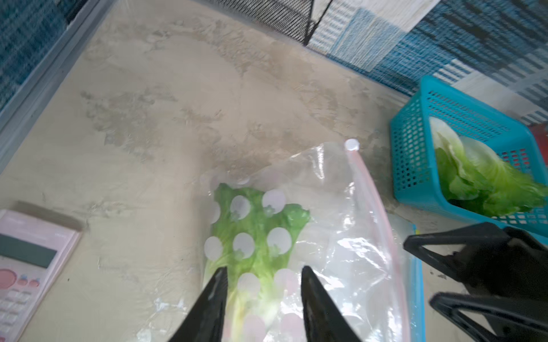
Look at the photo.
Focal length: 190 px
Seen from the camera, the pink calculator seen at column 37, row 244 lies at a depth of 21.9 cm.
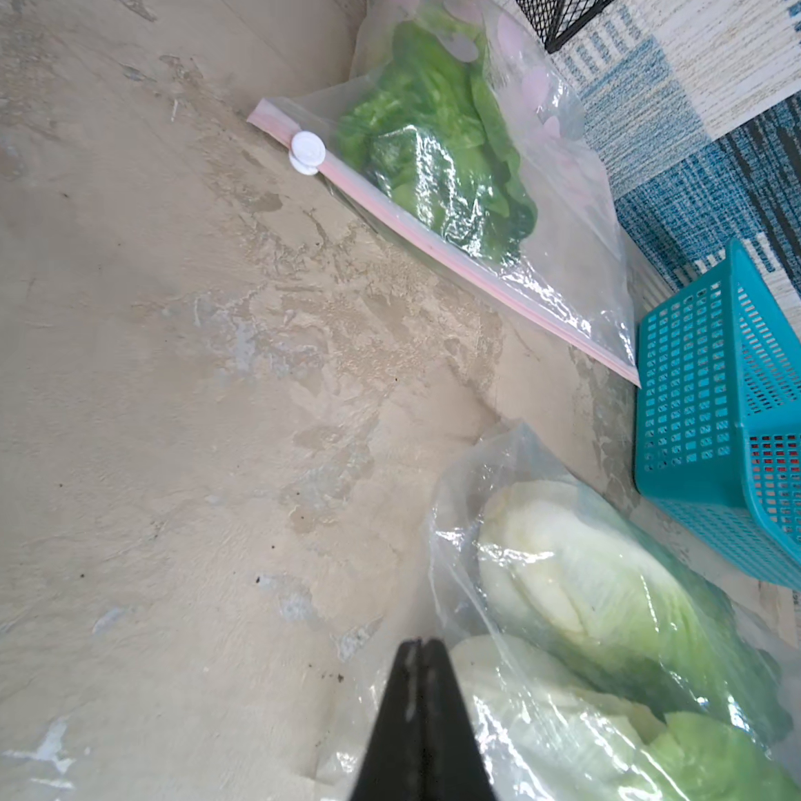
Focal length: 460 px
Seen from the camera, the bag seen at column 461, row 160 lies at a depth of 23.3 cm.
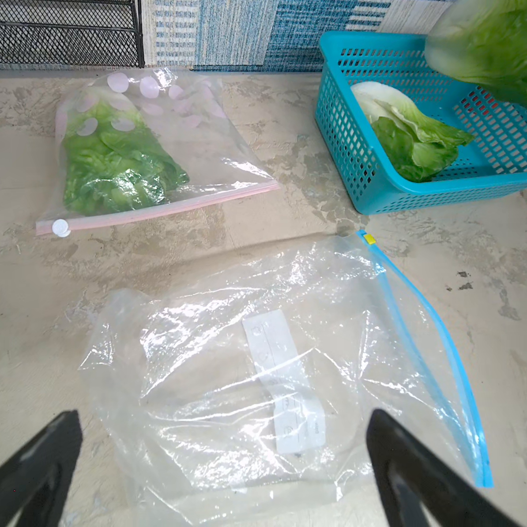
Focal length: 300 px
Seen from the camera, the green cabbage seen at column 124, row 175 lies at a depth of 29.9 cm.
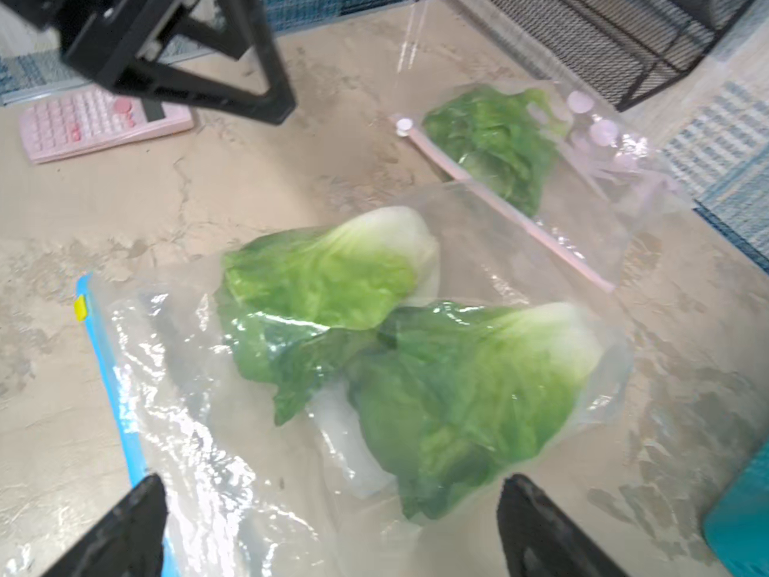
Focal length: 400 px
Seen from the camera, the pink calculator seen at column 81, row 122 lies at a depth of 39.3 cm.
